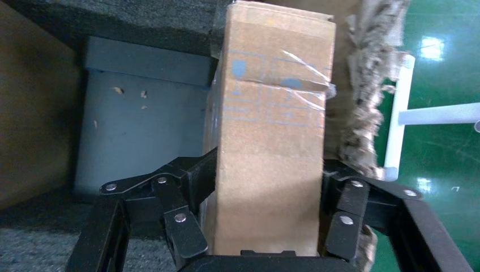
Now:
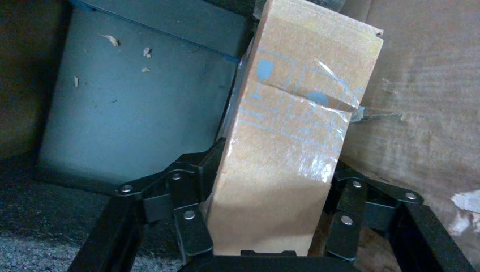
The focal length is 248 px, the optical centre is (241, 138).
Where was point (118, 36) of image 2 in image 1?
[122, 86]
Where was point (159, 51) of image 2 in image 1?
[152, 92]
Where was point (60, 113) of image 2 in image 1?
[86, 149]
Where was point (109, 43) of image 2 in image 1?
[116, 93]
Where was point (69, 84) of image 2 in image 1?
[91, 126]
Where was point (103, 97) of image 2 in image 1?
[116, 132]
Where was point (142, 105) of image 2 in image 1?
[145, 133]
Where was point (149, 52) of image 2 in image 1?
[145, 94]
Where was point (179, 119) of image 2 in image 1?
[174, 139]
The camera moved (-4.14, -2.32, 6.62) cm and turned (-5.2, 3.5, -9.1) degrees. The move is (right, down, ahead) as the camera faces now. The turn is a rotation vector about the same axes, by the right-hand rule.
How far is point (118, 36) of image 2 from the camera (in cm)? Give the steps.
Match in image 1: (122, 86)
Lens distortion: small
Without the rotation = (122, 86) rotated by (5.2, -3.5, 9.1) degrees = (111, 39)
Parallax in x = 111 − 118 = -7 px, too small to triangulate
Estimated depth ≈ 22.3 cm
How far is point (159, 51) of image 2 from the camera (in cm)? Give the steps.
Match in image 1: (152, 92)
Lens distortion: small
Without the rotation = (152, 92) rotated by (5.2, -3.5, 9.1) degrees = (143, 51)
Parallax in x = 143 − 159 = -16 px
Pixels from centre = 143 − 241 = -98 px
Depth = (focal length × move right − pixels from centre × move ahead) / parallax = (248 × (-4.14) − (-98) × 6.62) / (-16) = (-1026.72 − (-648.76)) / (-16) = -377.96 / (-16) = 23.6 cm
